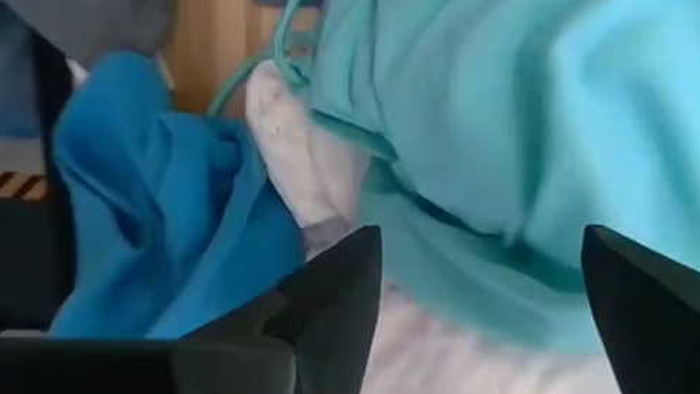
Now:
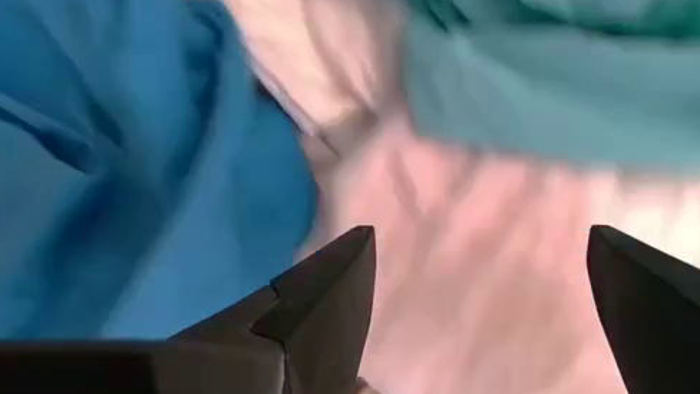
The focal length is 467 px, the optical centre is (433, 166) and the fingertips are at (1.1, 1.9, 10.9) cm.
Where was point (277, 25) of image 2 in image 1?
[287, 148]
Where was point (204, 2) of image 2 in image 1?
[236, 125]
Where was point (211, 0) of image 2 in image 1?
[243, 123]
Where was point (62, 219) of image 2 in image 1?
[120, 274]
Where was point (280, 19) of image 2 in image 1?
[289, 144]
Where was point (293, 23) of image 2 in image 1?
[298, 149]
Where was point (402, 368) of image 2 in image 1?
out of view
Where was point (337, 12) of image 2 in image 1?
[329, 149]
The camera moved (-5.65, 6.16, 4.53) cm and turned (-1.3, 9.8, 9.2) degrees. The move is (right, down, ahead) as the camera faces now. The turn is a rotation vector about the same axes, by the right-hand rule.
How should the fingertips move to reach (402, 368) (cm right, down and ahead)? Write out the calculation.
Same point in image 1: out of view, so can't triangulate
Estimated depth ≈ 17.3 cm
Right of the camera = (x − centre x) × depth / focal length = (402 − 433) × 17.3 / 467 = -1.1 cm
Down from the camera = (y − centre y) × depth / focal length = (368 − 166) × 17.3 / 467 = 7.5 cm
Offset = (right, down, depth) − fingertips = (-1.1, 7.5, 17.3) − (1.1, 1.9, 10.9) = (-2.2, 5.6, 6.4) cm
Between the fingers? no
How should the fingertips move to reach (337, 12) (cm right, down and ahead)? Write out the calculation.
Same point in image 1: (329, 149)
Lens distortion: small
With the camera's turn undone = (329, 149) rotated by (1.3, -9.8, -9.2) degrees = (239, 162)
Parallax in y = 162 − 12 = 150 px
Pixels from centre = 162 − 166 = -4 px
Depth = (focal length × move down − pixels from centre × move ahead) / parallax = (467 × 6.16 − (-4) × 4.53) / 150 = (2876.72 − (-18.12)) / 150 = 2894.84 / 150 = 19.3 cm
Right of the camera = (x − centre x) × depth / focal length = (337 − 433) × 19.3 / 467 = -4.0 cm
Down from the camera = (y − centre y) × depth / focal length = (12 − 166) × 19.3 / 467 = -6.4 cm
Offset = (right, down, depth) − fingertips = (-4.0, -6.4, 19.3) − (1.1, 1.9, 10.9) = (-5.1, -8.3, 8.4) cm
Between the fingers? no
